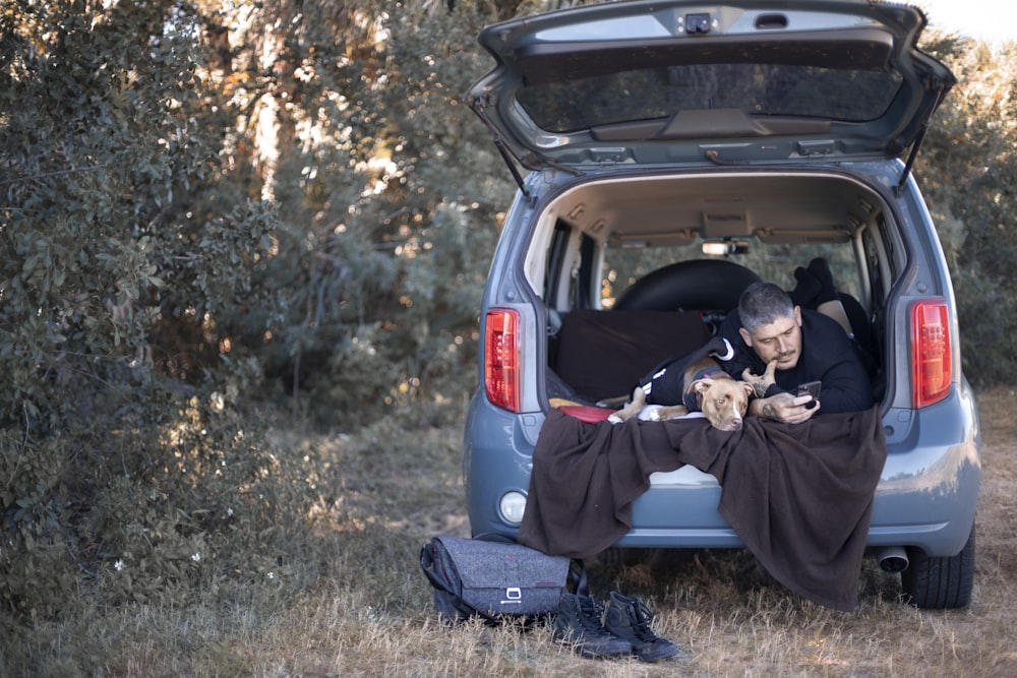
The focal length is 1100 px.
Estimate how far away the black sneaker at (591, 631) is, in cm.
383.8
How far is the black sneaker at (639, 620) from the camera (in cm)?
381.4
